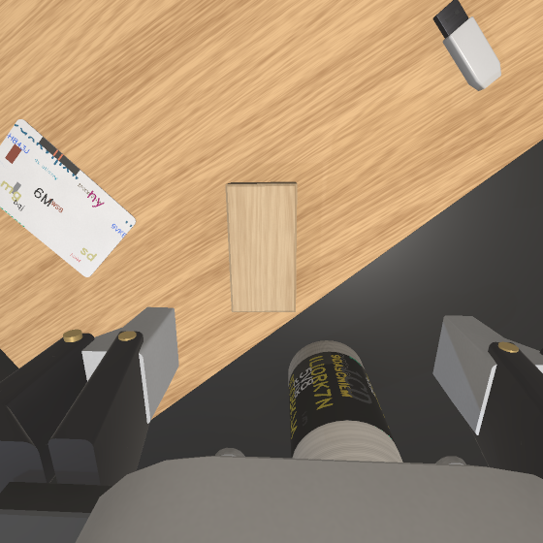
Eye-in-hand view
### Move the jaws to point at the plug: how far each way in cm?
right by 9 and up by 11

### Move the jaws to point at the block: how far each way in cm?
left by 2 and up by 1

### Move the jaws to point at the card: how far each way in cm?
left by 15 and up by 4

### Move the jaws to point at the spot at pixel (532, 168): how far each way in cm?
right by 14 and up by 5

### Move the jaws to point at the bottle: how far each way in cm?
right by 2 and down by 6

### Move the jaws to point at the spot at pixel (532, 216): how far each way in cm?
right by 14 and up by 3

### How far should the hand move laterally to line up with the spot at pixel (434, 391) in cm?
right by 10

### How far forward, along the gripper's axis, is the block from the tips of the jaws in cm?
8

